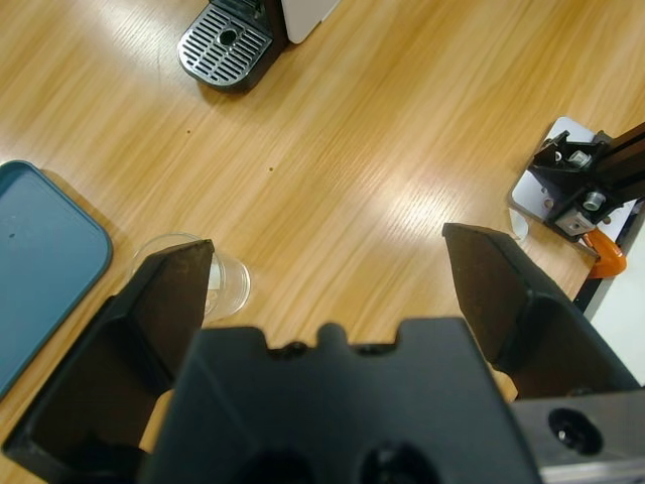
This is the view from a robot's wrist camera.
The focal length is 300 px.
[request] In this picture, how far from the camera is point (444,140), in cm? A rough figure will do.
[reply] 31 cm.
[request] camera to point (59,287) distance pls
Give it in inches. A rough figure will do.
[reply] 12 in.
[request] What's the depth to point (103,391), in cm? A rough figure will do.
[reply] 7 cm.
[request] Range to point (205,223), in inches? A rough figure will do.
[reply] 12 in.
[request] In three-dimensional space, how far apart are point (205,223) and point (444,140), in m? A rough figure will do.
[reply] 0.26 m.
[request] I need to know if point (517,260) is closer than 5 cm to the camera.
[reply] No.
